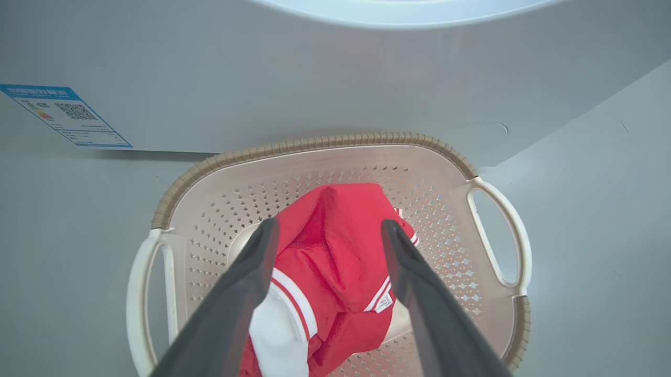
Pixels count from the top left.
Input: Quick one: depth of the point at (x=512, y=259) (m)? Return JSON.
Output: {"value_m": 0.376}
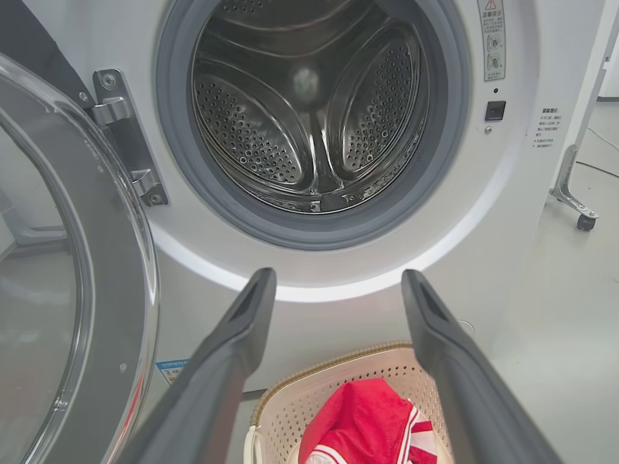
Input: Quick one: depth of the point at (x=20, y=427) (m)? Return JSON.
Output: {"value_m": 0.200}
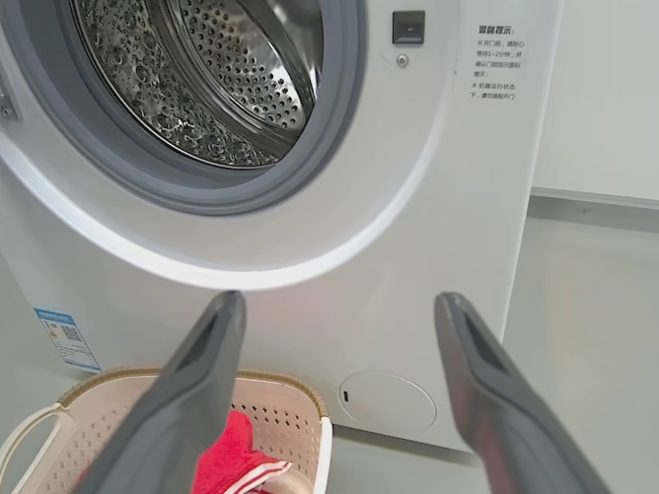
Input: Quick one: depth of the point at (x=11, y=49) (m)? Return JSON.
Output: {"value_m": 0.430}
